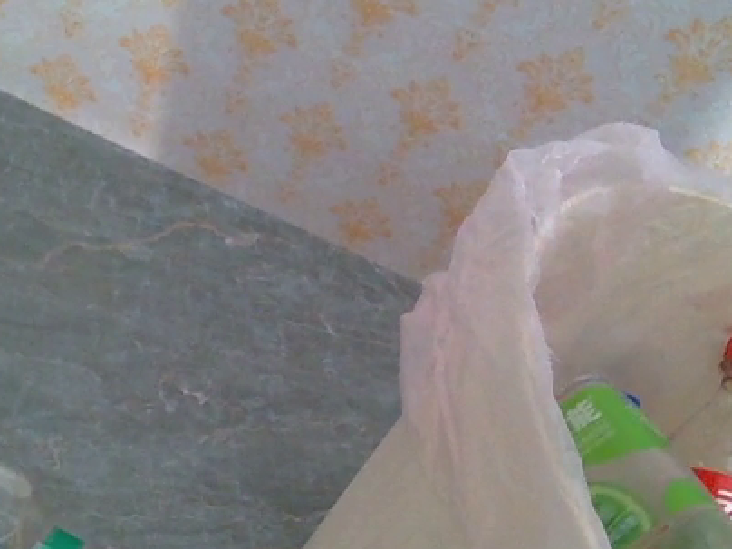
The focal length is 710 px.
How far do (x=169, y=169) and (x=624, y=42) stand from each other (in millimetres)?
380

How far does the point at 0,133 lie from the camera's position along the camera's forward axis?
1.927 ft

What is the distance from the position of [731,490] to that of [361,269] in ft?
1.32

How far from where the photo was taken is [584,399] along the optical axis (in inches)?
12.43

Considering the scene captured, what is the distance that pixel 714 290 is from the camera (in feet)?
1.19

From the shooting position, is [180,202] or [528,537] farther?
[180,202]

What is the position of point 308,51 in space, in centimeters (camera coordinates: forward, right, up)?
(55.8, -4.5, 16.9)

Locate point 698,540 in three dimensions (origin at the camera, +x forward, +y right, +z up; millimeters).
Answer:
(253, 116, -93)

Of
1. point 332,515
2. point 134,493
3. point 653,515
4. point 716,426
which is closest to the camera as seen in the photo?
point 653,515

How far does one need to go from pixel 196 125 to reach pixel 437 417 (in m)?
0.45

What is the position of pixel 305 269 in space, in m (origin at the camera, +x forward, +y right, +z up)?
(0.633, -0.055, 0.004)

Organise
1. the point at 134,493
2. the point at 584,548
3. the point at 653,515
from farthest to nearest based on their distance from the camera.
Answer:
the point at 134,493, the point at 653,515, the point at 584,548

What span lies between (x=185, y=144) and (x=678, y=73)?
38.8 centimetres

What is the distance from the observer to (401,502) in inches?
10.63

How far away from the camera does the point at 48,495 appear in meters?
0.41

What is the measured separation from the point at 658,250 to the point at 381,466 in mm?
164

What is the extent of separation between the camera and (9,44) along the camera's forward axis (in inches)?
23.31

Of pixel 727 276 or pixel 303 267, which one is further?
pixel 303 267

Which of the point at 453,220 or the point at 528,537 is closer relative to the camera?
the point at 528,537

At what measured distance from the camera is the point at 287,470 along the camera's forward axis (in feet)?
1.62

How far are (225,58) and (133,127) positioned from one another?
4.59 inches

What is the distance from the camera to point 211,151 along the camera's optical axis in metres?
0.63

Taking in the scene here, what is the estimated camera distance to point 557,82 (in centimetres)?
54.4
